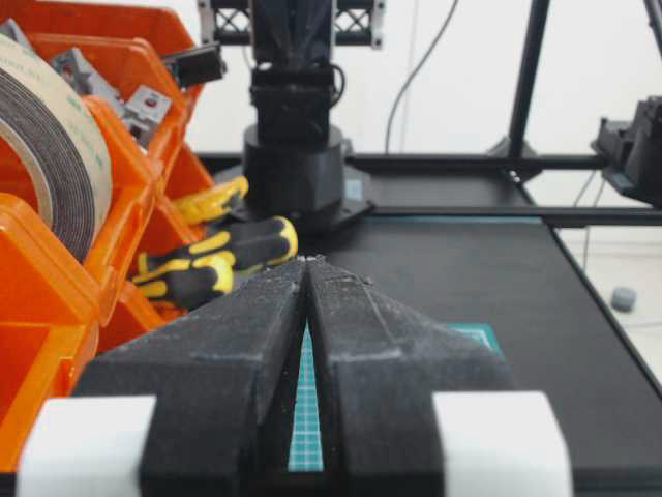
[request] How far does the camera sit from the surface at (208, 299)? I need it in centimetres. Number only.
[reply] 37.3
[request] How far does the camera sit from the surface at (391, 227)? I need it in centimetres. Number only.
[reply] 79.6
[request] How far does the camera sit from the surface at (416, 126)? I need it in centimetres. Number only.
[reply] 177.0
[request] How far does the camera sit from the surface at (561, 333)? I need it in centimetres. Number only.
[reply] 10.5
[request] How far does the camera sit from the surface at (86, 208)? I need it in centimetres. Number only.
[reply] 24.1
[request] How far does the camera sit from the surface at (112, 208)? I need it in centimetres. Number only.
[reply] 28.3
